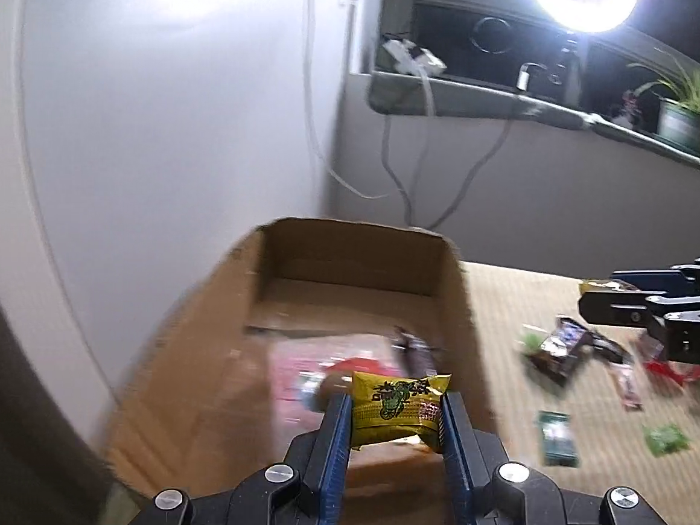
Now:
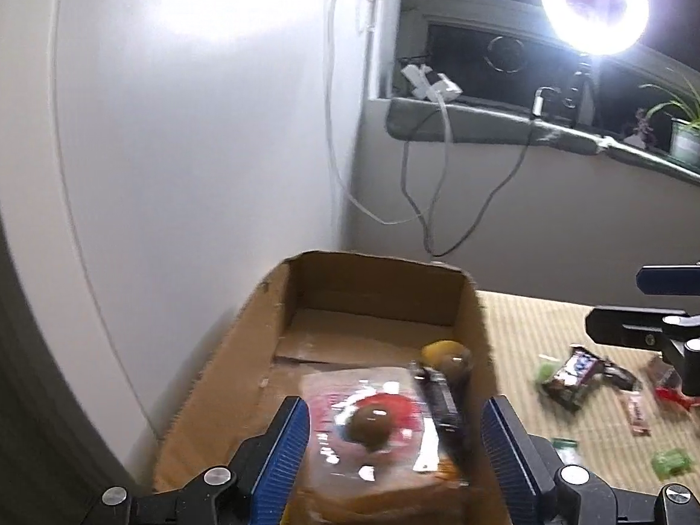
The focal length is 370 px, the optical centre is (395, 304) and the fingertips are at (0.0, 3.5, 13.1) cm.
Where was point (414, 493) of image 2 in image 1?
[389, 467]
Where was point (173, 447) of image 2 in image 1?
[131, 418]
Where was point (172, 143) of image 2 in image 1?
[140, 107]
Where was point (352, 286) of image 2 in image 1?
[328, 254]
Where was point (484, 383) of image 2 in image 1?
[466, 353]
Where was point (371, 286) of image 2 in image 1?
[347, 253]
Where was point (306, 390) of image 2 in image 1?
[276, 359]
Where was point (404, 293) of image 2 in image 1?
[382, 260]
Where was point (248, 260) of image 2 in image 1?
[221, 227]
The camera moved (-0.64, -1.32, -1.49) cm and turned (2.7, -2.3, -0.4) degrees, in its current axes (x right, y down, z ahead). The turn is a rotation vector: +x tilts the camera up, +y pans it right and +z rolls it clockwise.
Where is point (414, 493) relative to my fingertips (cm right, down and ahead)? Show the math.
In image 1: (389, 467)
Lens distortion: too large to triangulate
Depth by eye ≈ 17.1 cm
Right of the camera ≈ 1.0 cm
Down from the camera ≈ 9.6 cm
From the fingertips = (right, down, depth) - fingertips = (1.0, 9.6, 17.1) - (0.0, 3.5, 13.1) = (1.0, 6.1, 4.0) cm
Between the fingers? no
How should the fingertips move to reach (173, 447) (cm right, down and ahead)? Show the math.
In image 1: (131, 418)
Lens distortion: too large to triangulate
Depth by eye ≈ 15.3 cm
Right of the camera ≈ -11.3 cm
Down from the camera ≈ 7.2 cm
From the fingertips = (right, down, depth) - fingertips = (-11.3, 7.2, 15.3) - (0.0, 3.5, 13.1) = (-11.3, 3.7, 2.2) cm
Between the fingers? no
